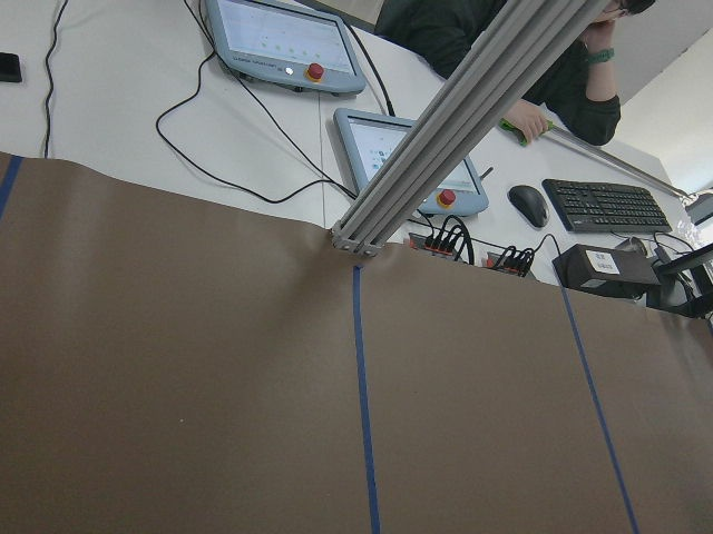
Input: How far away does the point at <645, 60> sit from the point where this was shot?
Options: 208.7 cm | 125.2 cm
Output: 208.7 cm
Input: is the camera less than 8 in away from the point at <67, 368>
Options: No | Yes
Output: No
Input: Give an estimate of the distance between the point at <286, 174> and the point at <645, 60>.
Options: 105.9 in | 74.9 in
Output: 74.9 in
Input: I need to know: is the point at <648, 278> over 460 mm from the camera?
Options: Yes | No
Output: Yes
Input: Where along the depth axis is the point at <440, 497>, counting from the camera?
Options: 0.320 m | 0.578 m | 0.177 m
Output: 0.578 m
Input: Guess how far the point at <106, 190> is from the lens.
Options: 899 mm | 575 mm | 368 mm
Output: 575 mm
